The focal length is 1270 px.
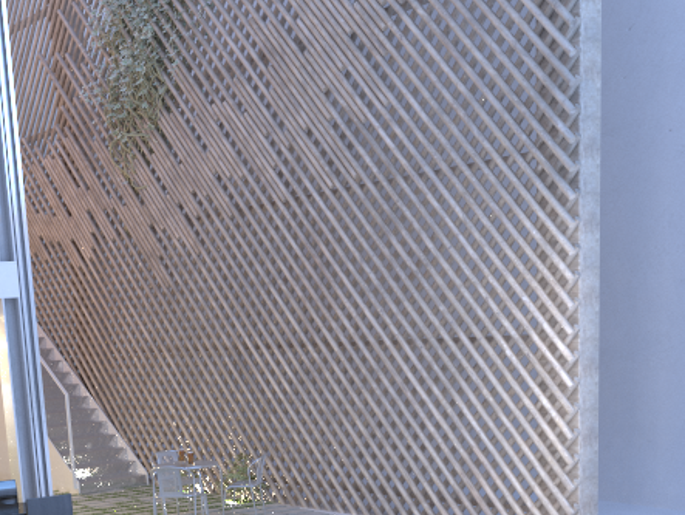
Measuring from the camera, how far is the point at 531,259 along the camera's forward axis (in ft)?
19.4

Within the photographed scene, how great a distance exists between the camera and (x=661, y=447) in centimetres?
662

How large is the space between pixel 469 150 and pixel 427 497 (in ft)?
5.55

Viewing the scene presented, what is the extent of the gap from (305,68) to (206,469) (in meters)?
2.47

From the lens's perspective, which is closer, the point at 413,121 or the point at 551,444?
the point at 551,444

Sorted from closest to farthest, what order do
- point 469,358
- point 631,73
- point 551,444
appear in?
point 551,444 → point 469,358 → point 631,73

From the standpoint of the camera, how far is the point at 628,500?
6.80 m

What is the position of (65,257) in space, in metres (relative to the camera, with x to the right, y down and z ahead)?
(-2.00, 0.01, 9.47)

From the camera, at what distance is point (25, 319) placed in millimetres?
6117

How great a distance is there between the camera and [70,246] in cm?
936

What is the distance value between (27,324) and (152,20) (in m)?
2.75

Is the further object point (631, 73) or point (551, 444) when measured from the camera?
point (631, 73)

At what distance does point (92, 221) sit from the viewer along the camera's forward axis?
29.9 ft

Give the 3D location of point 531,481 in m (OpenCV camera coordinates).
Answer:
(0.87, 1.02, 5.87)

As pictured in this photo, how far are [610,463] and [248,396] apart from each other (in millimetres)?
2134

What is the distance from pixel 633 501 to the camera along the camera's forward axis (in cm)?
677

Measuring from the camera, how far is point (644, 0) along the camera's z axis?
6.86 meters

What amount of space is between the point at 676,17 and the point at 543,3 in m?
0.96

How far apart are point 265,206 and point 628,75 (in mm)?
2025

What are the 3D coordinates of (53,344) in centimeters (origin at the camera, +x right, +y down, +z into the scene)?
(-217, 64, 966)

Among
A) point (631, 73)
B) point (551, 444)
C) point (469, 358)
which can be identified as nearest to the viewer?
point (551, 444)

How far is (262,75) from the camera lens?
7.60 meters
